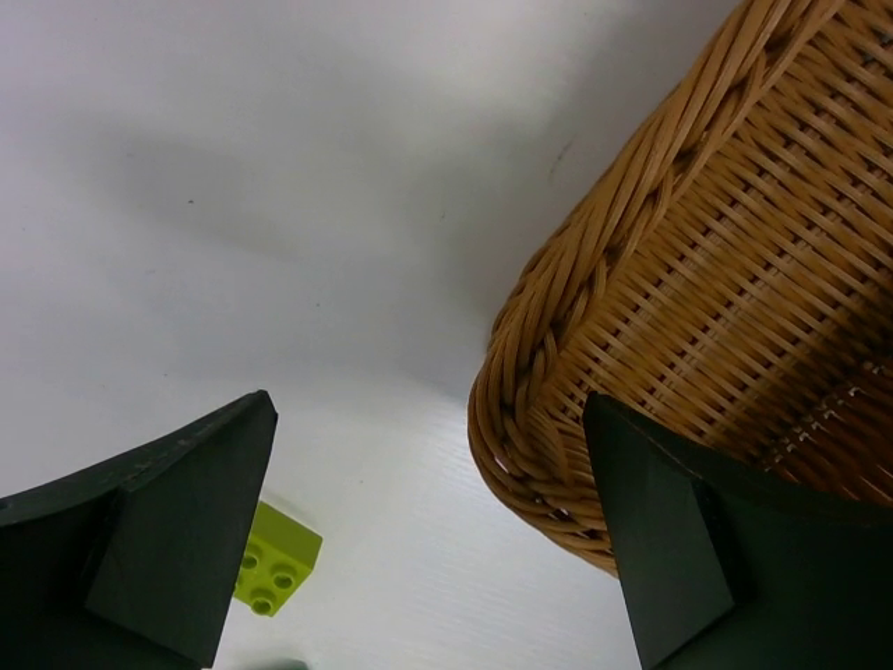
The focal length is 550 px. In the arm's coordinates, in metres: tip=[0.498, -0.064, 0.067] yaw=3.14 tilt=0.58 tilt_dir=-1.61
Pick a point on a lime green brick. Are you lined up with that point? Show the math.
Lime green brick: pixel (283, 547)
Where the gripper would land: (429, 345)
Error right in the picture ≈ -0.059 m
Error up in the picture ≈ -0.081 m
Picture right, in the arm's axes = (cos(yaw), sin(yaw)) = (cos(3.14), sin(3.14)) = (-1.000, 0.002)
Picture up, in the arm's axes = (-sin(yaw), cos(yaw)) = (-0.002, -1.000)
Move = error right · picture right + error up · picture up = -0.059 · (-1.000, 0.002) + (-0.081) · (-0.002, -1.000) = (0.059, 0.081) m
Target = tip + move = (0.498, -0.064) + (0.059, 0.081) = (0.557, 0.017) m
Length of the move = √(0.059² + 0.081²) = 0.100 m
Lined up (within 0.02 m)? 0.100 ≥ 0.02, so no
